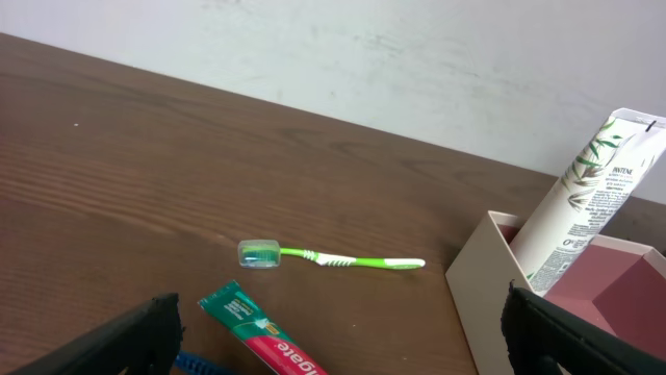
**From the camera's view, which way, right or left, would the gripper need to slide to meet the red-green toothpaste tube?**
Left

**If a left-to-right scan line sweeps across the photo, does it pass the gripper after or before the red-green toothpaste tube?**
After

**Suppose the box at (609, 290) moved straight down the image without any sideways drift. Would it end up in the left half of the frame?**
No

